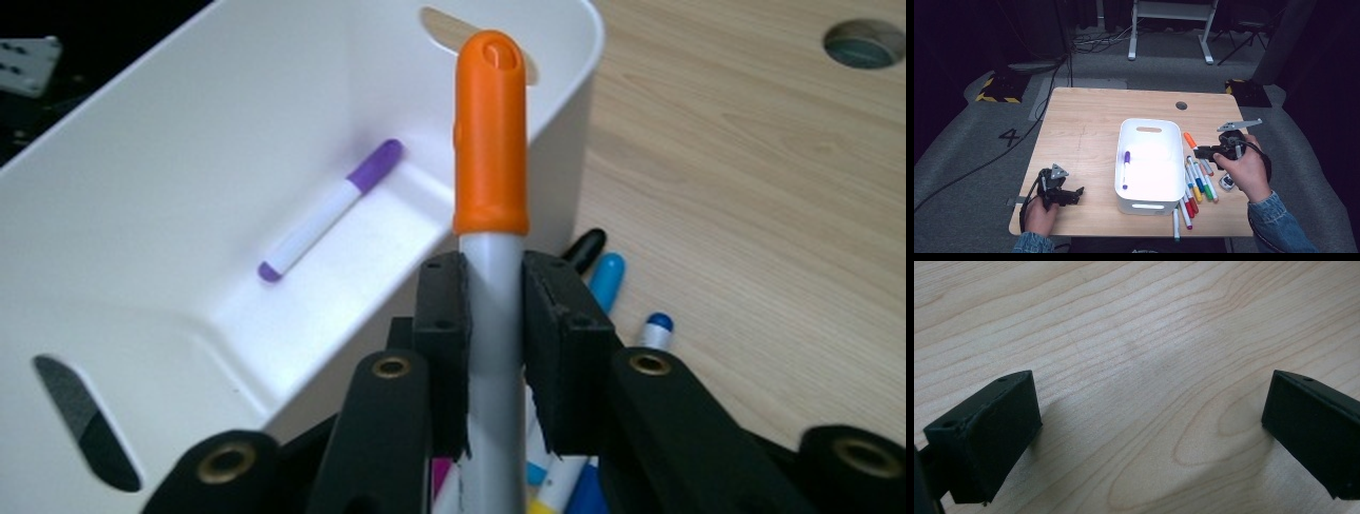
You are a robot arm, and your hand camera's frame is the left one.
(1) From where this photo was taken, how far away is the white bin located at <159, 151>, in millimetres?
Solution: 240
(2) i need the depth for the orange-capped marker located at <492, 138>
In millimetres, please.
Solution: 93
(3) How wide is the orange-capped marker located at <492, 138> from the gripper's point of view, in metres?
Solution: 0.015
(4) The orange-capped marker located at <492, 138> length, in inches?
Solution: 1.7
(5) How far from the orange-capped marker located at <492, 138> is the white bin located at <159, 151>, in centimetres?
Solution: 22.0
